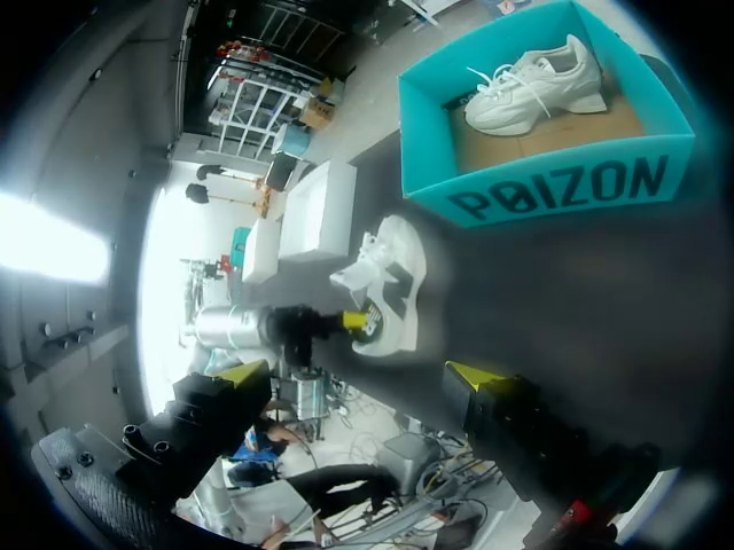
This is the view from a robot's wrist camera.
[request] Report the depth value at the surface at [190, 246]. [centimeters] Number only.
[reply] 369.7
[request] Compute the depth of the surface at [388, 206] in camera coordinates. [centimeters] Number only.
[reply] 58.0
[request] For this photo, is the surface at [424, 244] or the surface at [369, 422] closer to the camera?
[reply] surface at [424, 244]
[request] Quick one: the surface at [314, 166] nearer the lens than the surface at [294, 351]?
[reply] no
